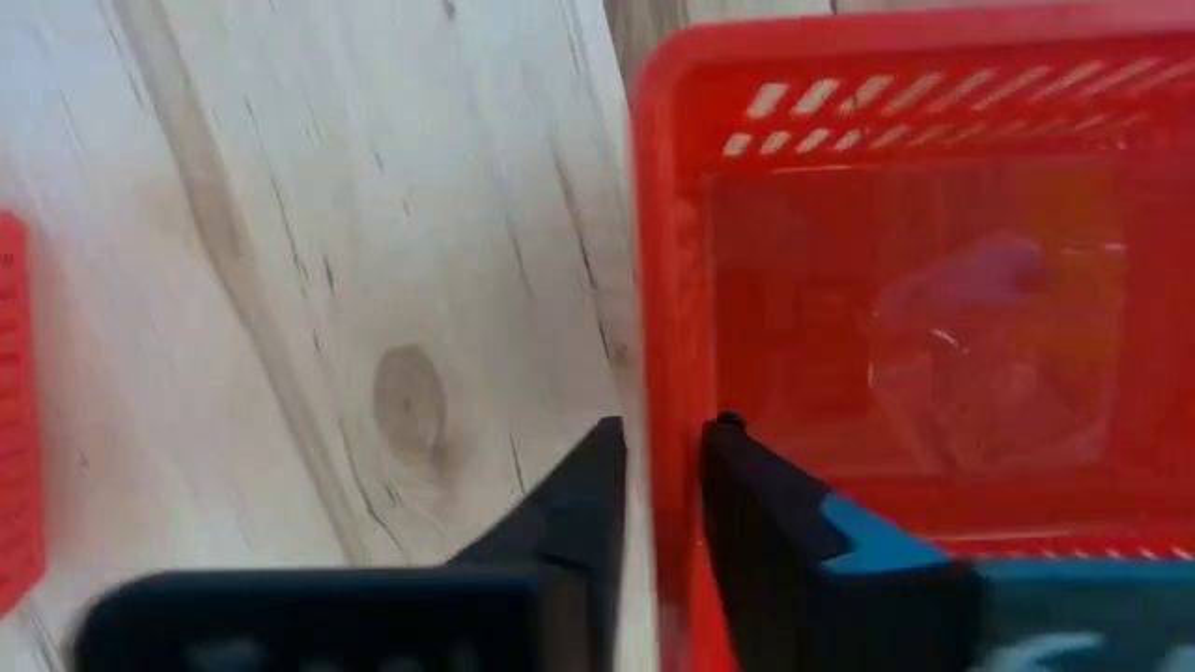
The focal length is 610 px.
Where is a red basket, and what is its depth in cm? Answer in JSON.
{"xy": [23, 540], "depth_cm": 13.8}
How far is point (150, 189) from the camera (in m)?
0.13
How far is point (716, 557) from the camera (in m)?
0.09
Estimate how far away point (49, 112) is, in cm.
12.8
